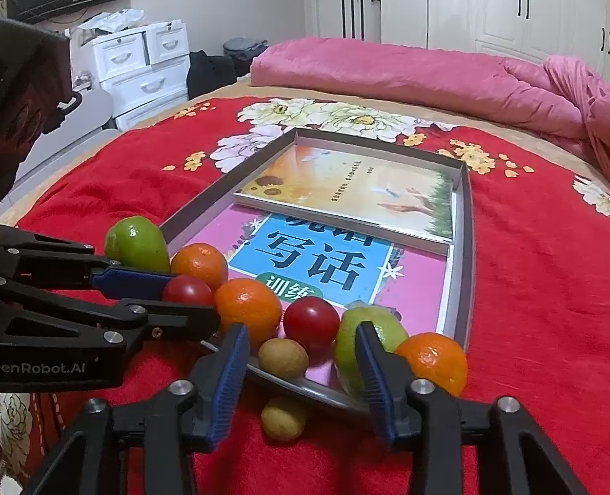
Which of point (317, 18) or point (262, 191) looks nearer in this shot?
point (262, 191)

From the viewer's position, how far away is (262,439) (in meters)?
0.132

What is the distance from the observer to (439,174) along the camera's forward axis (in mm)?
314

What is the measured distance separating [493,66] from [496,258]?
1028 millimetres

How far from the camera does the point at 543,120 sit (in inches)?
18.67

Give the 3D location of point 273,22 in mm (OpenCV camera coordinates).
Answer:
(-301, -2137, 2239)

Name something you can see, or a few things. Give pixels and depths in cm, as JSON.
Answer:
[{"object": "small brown fruit", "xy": [283, 359], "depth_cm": 14.1}]

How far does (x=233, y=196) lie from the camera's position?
29.2 centimetres

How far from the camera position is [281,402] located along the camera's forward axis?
136 millimetres

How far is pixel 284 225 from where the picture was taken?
0.259 metres

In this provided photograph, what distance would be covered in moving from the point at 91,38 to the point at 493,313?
5.420 feet

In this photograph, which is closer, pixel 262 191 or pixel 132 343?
pixel 132 343

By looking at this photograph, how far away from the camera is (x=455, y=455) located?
4.8cm

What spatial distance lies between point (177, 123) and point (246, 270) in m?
0.422

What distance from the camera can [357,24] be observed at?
8.210 feet

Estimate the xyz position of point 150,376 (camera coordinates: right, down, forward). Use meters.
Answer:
(-0.096, 0.080, 0.156)

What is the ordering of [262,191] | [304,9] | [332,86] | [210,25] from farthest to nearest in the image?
[304,9] > [210,25] > [332,86] > [262,191]

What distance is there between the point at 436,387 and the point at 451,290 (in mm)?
141
